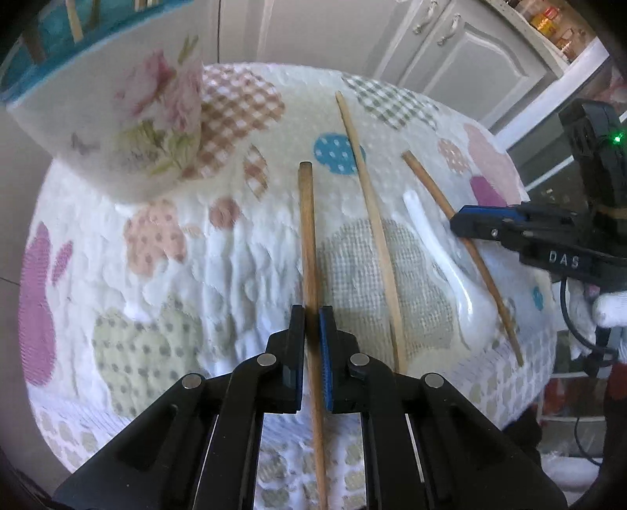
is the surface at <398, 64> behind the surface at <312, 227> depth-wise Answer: yes
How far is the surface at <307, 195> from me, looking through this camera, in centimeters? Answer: 15.2 centimeters
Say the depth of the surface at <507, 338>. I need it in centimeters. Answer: 16.3 centimeters
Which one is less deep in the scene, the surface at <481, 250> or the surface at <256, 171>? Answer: the surface at <256, 171>
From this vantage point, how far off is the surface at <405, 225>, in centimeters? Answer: 16.7 centimeters
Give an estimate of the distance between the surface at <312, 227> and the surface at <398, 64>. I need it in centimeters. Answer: 57.6 centimeters
